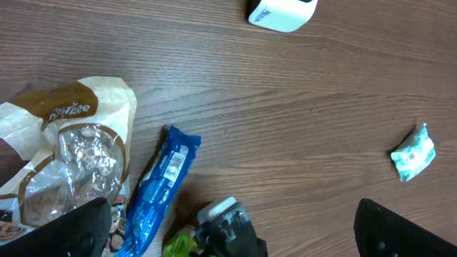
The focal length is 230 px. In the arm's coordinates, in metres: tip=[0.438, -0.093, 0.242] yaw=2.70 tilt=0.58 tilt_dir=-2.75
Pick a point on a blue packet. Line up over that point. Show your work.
Blue packet: at (162, 180)
Going straight down, the gripper lands at: (156, 146)
Offset right in the picture ~ 0.003 m
Offset up in the picture ~ -0.041 m
Picture right, in the arm's axes = (cos(yaw), sin(yaw)) = (cos(2.70), sin(2.70)) = (-0.904, 0.427)
Picture up, in the arm's axes = (-sin(yaw), cos(yaw)) = (-0.427, -0.904)
Move = offset right * picture right + offset up * picture up = 0.003 * (-0.904, 0.427) + (-0.041) * (-0.427, -0.904) = (0.015, 0.038) m
Target = tip + move = (0.438, -0.093) + (0.015, 0.038) = (0.453, -0.055) m
Length of the move = sqrt(0.015**2 + 0.038**2) = 0.041 m
Lined up already (within 0.02 m)? 0.041 >= 0.02, so no
